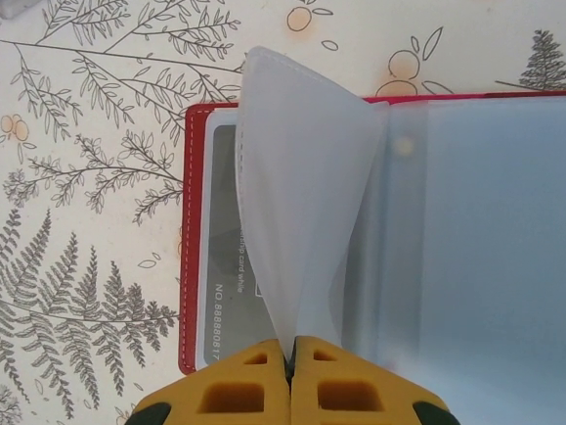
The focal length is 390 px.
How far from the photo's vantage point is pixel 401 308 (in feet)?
0.39

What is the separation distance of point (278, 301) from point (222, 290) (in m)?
0.05

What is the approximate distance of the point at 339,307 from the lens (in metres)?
0.13

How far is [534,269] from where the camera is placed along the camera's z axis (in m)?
0.10

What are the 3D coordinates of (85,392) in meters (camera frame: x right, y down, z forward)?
(-0.094, 0.086, 0.183)

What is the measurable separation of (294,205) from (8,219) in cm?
16.5

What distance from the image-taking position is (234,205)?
0.450ft

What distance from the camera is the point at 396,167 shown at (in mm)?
118

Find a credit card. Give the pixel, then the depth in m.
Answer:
[226, 312], 0.139 m

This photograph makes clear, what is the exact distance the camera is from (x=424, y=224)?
115 millimetres

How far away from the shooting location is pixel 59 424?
0.19 meters

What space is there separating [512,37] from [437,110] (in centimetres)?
2.8

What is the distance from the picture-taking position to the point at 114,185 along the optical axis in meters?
0.17

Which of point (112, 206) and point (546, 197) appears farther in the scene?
point (112, 206)

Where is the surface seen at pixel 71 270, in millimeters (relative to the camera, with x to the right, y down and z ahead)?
(-98, 27, 179)

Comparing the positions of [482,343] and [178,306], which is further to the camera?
[178,306]

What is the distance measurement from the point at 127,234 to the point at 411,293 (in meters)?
0.12

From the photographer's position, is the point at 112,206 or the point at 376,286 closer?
the point at 376,286
